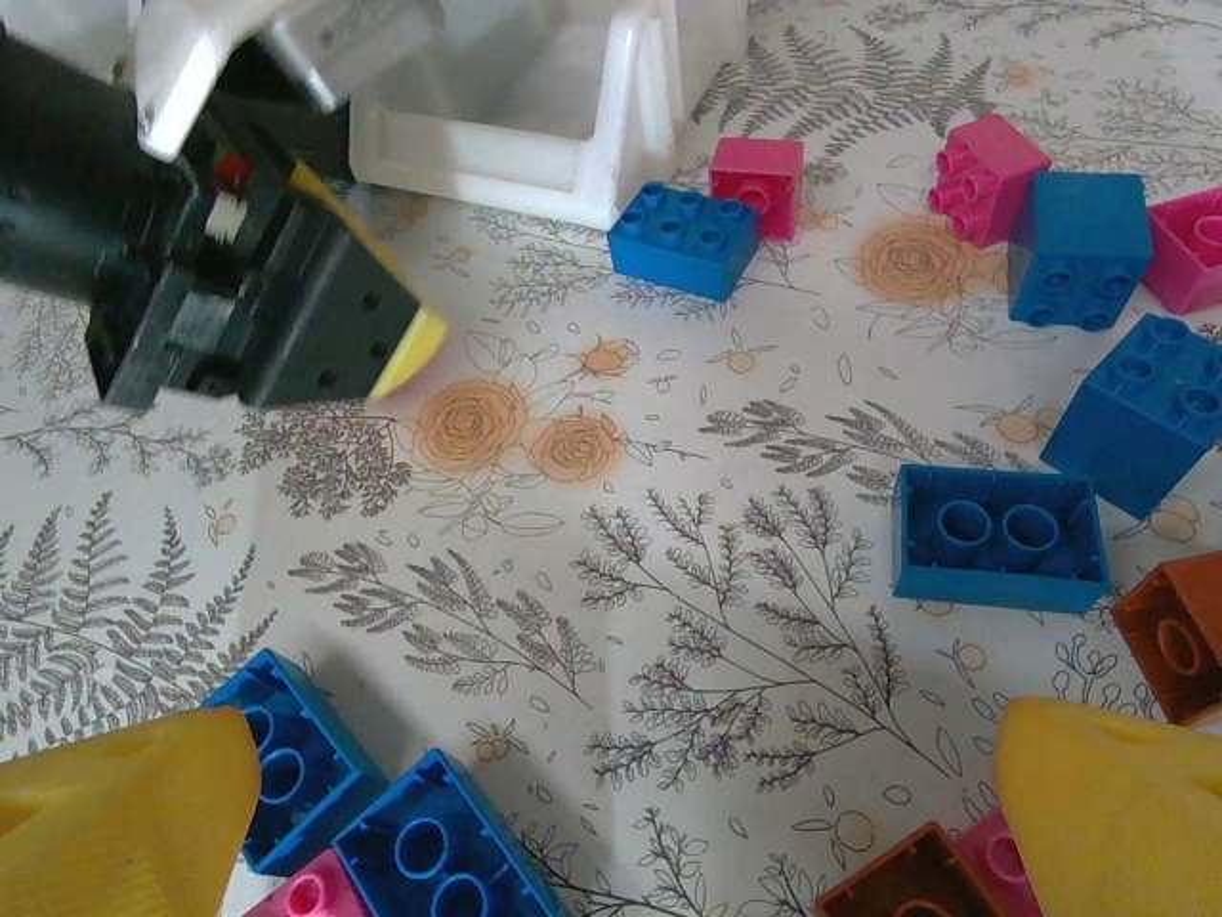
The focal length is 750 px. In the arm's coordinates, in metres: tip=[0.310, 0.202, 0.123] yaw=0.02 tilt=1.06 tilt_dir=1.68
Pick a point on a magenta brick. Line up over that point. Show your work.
Magenta brick: pixel (986, 161)
Where the gripper would land: (696, 855)
Offset right in the picture ≈ 0.117 m
Offset up in the picture ≈ 0.199 m
Picture right, in the arm's axes = (cos(yaw), sin(yaw)) = (cos(0.02), sin(0.02)) = (1.000, 0.020)
Picture up, in the arm's axes = (-sin(yaw), cos(yaw)) = (-0.020, 1.000)
Move = offset right * picture right + offset up * picture up = 0.117 * (1.000, 0.020) + 0.199 * (-0.020, 1.000) = (0.113, 0.201) m
Target = tip + move = (0.310, 0.202) + (0.113, 0.201) = (0.423, 0.403) m
Length of the move = sqrt(0.113^2 + 0.201^2) = 0.231 m
Lined up before moving (within 0.02 m)? 0.231 >= 0.02, so no
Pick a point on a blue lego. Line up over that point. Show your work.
Blue lego: pixel (1007, 539)
Where the gripper would land: (696, 855)
Offset right in the picture ≈ 0.086 m
Offset up in the picture ≈ 0.065 m
Picture right, in the arm's axes = (cos(yaw), sin(yaw)) = (cos(0.02), sin(0.02)) = (1.000, 0.020)
Picture up, in the arm's axes = (-sin(yaw), cos(yaw)) = (-0.020, 1.000)
Move = offset right * picture right + offset up * picture up = 0.086 * (1.000, 0.020) + 0.065 * (-0.020, 1.000) = (0.085, 0.067) m
Target = tip + move = (0.310, 0.202) + (0.085, 0.067) = (0.395, 0.269) m
Length of the move = sqrt(0.085^2 + 0.067^2) = 0.108 m
Lined up before moving (within 0.02 m)? 0.108 >= 0.02, so no
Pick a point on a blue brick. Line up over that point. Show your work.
Blue brick: pixel (680, 239)
Where the gripper would land: (696, 855)
Offset right in the picture ≈ 0.012 m (as if seen from straight overhead; perspective puts the point's pixel left of the landing spot)
Offset up in the picture ≈ 0.194 m
Picture right, in the arm's axes = (cos(yaw), sin(yaw)) = (cos(0.02), sin(0.02)) = (1.000, 0.020)
Picture up, in the arm's axes = (-sin(yaw), cos(yaw)) = (-0.020, 1.000)
Move = offset right * picture right + offset up * picture up = 0.012 * (1.000, 0.020) + 0.194 * (-0.020, 1.000) = (0.008, 0.194) m
Target = tip + move = (0.310, 0.202) + (0.008, 0.194) = (0.318, 0.396) m
Length of the move = sqrt(0.008^2 + 0.194^2) = 0.194 m
Lined up before moving (within 0.02 m)? 0.194 >= 0.02, so no
